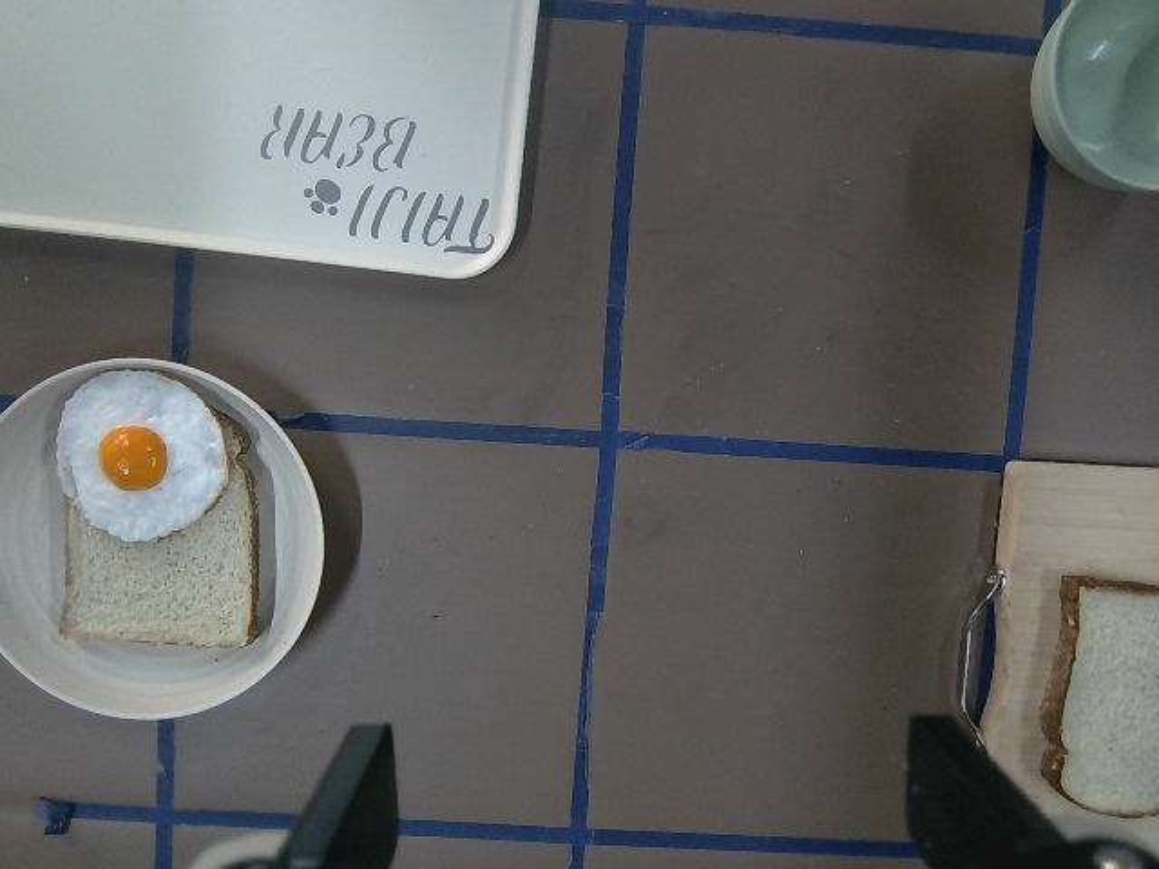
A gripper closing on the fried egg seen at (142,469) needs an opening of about 90 mm.
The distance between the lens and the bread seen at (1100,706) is 484 mm.
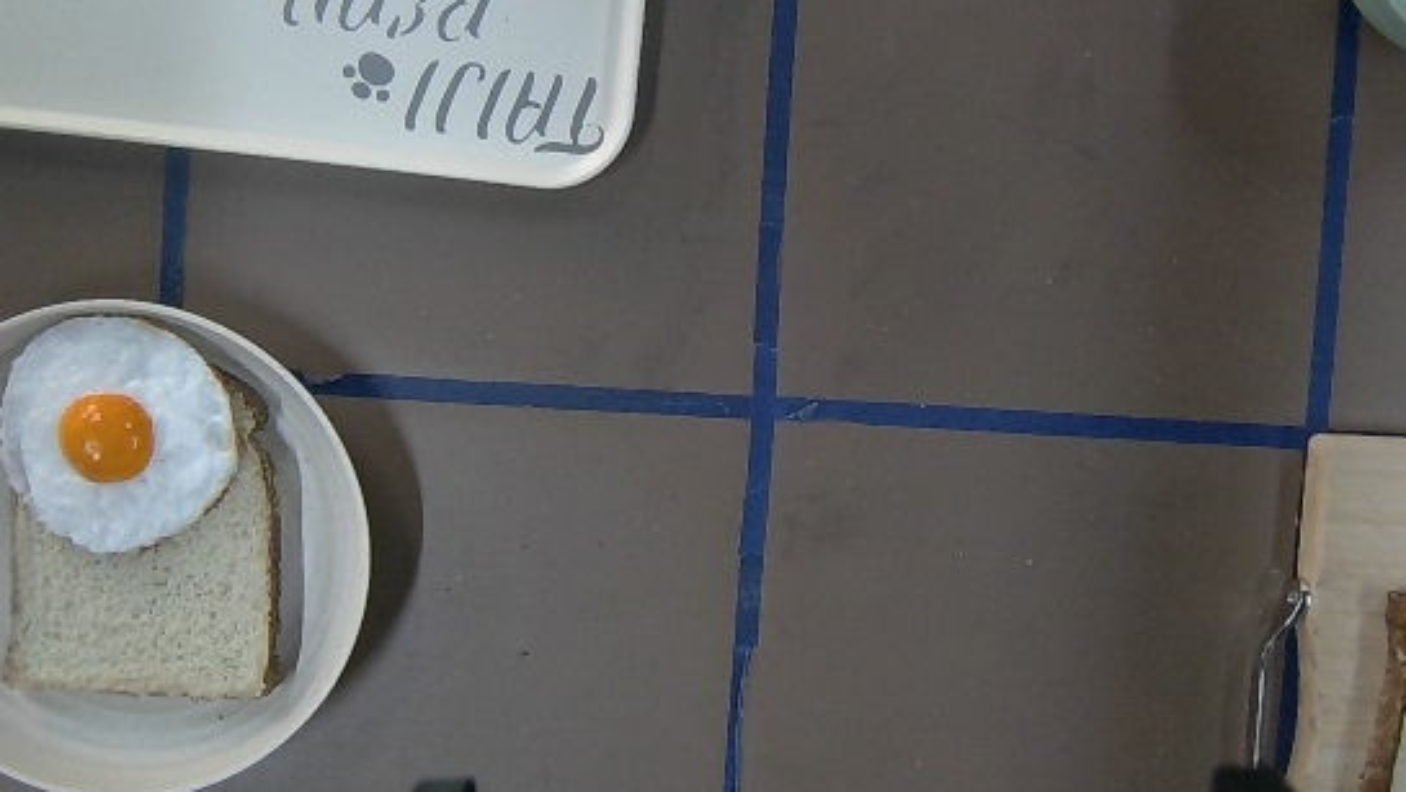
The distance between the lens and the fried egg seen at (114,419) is 463 mm.
